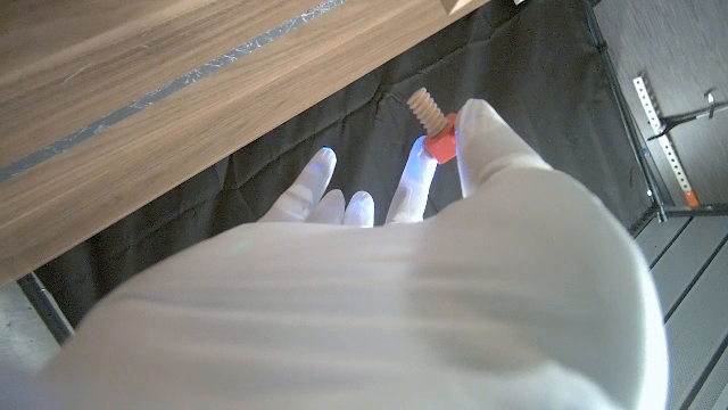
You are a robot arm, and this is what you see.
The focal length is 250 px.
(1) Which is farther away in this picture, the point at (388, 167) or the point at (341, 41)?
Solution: the point at (388, 167)
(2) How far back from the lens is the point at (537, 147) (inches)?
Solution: 29.1 inches
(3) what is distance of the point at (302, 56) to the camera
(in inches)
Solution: 15.1 inches
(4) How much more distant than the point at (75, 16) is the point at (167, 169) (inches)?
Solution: 9.6 inches
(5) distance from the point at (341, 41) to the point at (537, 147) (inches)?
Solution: 24.9 inches
